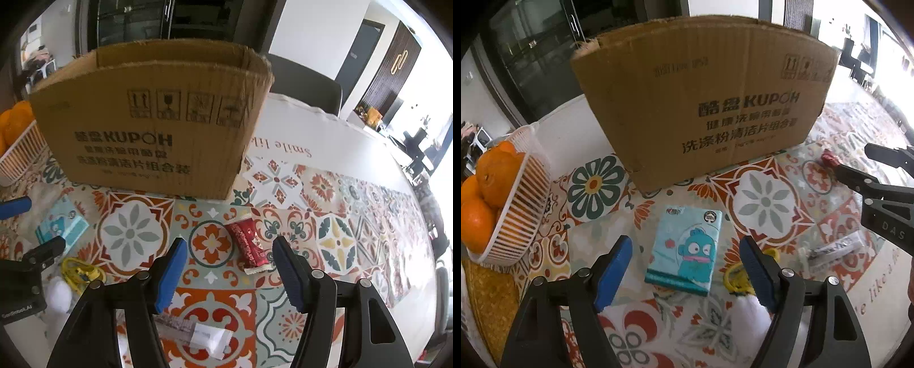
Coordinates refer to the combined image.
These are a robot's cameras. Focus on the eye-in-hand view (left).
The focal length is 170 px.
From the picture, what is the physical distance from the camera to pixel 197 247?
17.4cm

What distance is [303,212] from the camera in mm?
227

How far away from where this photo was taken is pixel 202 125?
0.377 feet

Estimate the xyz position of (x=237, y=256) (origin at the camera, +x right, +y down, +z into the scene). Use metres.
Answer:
(0.010, 0.065, 0.177)

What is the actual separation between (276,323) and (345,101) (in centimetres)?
309.3

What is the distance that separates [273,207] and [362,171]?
11.73 inches

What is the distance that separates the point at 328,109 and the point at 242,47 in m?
0.493

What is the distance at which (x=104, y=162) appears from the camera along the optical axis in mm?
142

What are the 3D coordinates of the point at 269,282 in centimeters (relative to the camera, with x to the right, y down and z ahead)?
(4.3, 9.4, 16.6)

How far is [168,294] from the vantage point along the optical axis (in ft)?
0.242

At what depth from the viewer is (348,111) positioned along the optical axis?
6.475 ft

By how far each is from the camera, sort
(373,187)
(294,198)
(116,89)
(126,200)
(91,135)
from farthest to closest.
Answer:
(373,187) > (294,198) > (126,200) > (91,135) > (116,89)

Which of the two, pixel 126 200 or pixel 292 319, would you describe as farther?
pixel 126 200

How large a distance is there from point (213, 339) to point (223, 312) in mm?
32

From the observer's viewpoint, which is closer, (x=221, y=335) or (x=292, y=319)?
(x=221, y=335)

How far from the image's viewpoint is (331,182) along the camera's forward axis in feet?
0.902

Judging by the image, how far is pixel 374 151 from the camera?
427 mm
